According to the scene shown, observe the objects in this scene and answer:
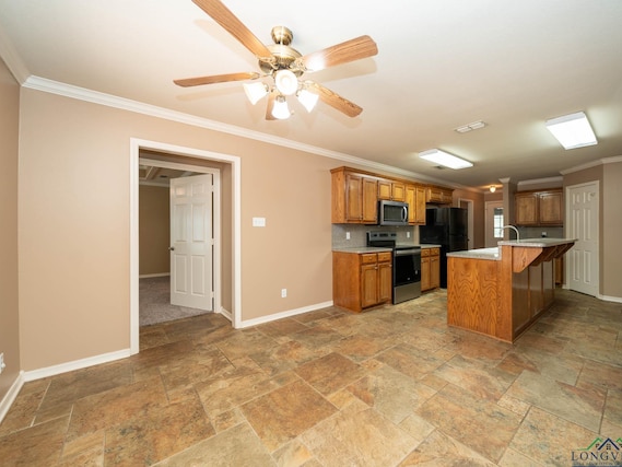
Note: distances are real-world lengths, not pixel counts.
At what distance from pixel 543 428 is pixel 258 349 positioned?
222 centimetres

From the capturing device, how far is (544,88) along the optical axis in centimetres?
234

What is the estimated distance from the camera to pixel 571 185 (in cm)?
548

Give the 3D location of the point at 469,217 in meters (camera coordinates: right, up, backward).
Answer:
(4.50, 0.46, -7.51)

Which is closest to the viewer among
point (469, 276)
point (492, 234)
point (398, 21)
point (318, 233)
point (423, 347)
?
point (398, 21)

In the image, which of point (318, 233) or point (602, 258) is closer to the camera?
point (318, 233)

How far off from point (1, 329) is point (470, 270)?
4454mm

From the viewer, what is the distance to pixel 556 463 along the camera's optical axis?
1.42 metres

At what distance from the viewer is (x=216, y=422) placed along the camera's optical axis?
5.28ft

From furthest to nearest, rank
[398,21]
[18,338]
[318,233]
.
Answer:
[318,233]
[18,338]
[398,21]

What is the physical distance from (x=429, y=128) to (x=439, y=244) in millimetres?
3219

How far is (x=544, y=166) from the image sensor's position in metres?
5.23

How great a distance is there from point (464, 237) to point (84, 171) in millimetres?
6930

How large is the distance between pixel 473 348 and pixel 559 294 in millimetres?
3840

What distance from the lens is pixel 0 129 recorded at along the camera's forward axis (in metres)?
1.64

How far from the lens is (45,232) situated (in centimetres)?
201

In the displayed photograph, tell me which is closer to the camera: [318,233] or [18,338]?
[18,338]

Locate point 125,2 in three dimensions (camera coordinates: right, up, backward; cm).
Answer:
(-105, 130, -135)

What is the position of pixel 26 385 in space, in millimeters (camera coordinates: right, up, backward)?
(-2314, -1235, -1891)

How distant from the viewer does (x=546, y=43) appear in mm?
1779

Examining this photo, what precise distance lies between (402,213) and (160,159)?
413 cm

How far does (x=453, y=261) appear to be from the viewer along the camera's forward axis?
340 centimetres
